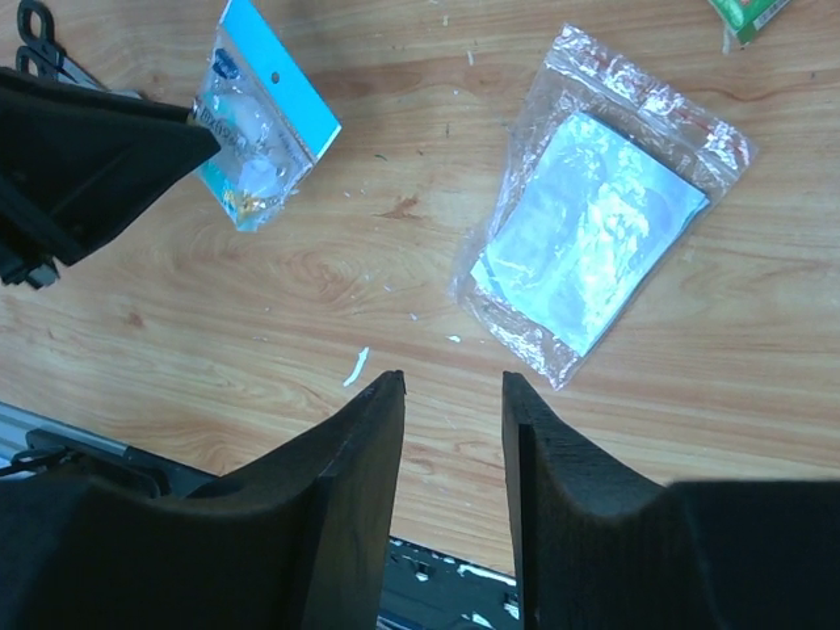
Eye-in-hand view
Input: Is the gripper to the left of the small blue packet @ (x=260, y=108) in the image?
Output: No
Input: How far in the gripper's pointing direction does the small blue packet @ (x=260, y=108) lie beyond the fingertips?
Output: 14.6 centimetres
